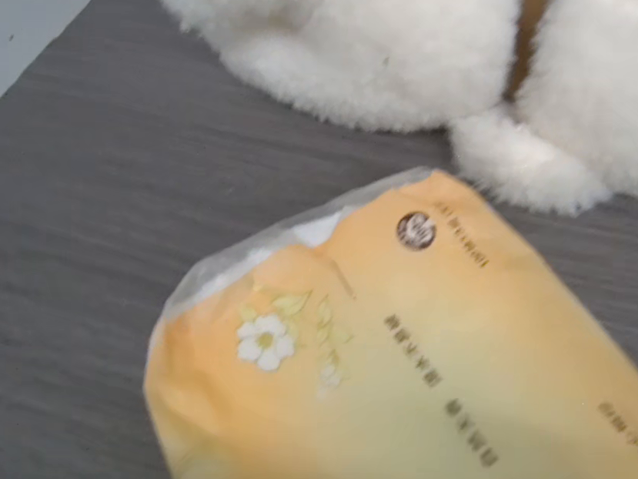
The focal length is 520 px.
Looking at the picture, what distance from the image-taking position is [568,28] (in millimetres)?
139

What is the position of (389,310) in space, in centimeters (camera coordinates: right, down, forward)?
(1.8, 1.6, 12.4)

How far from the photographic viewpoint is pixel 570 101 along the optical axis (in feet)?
0.488

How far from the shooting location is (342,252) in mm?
134

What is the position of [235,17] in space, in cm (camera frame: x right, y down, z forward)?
(-2.6, -6.8, 17.5)

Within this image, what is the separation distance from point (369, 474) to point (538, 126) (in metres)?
0.114

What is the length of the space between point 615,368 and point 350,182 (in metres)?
0.113

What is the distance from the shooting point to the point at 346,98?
0.183 m

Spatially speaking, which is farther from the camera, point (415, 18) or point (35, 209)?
point (35, 209)

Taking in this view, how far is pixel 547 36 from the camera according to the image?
14.4 centimetres

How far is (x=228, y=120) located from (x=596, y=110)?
0.148 m

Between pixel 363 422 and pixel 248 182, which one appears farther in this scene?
pixel 248 182

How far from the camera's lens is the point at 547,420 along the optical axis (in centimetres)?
10.6

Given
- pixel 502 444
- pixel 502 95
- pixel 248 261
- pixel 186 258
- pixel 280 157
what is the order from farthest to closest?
pixel 280 157 → pixel 186 258 → pixel 502 95 → pixel 248 261 → pixel 502 444

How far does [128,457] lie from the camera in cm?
15.2

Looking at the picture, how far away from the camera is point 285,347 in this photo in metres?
0.121

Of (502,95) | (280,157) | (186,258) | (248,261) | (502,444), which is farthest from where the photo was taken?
(280,157)

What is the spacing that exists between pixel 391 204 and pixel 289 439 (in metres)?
0.063

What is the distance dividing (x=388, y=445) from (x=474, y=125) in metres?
0.107

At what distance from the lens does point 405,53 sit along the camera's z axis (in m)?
0.159

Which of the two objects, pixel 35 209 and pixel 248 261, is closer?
pixel 248 261

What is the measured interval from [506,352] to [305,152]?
123mm

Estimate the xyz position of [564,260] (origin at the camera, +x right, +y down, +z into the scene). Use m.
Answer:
(0.087, 0.007, 0.173)
